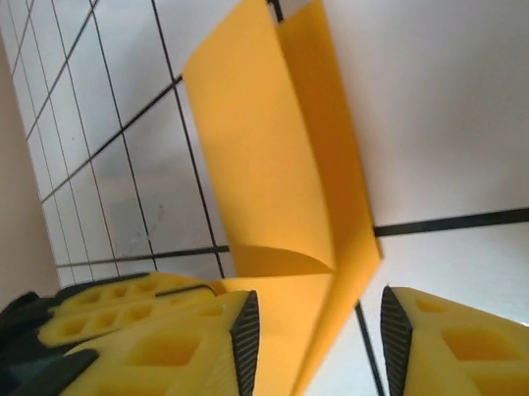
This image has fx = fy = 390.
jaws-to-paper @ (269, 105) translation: left 20 mm, up 22 mm and forward 92 mm
